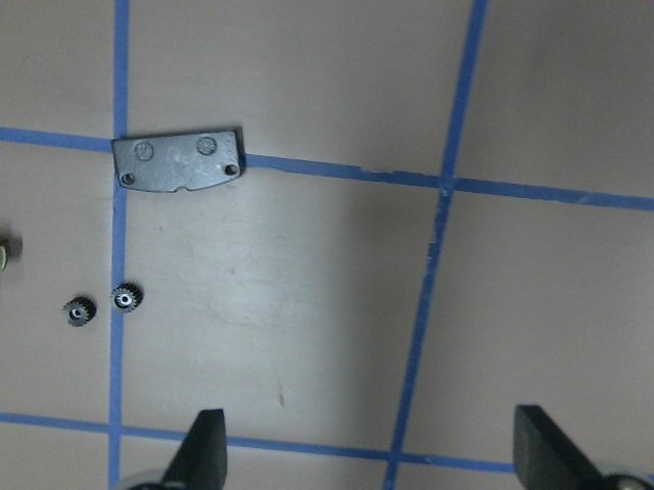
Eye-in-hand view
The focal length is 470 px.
To grasp the bearing gear at (80,308), what opening width is needed?
[A] 0.022 m [B] 0.012 m
Answer:
A
camera to the bearing gear at (80,308) distance pls
[A] 0.785 m [B] 0.366 m
Answer:
B
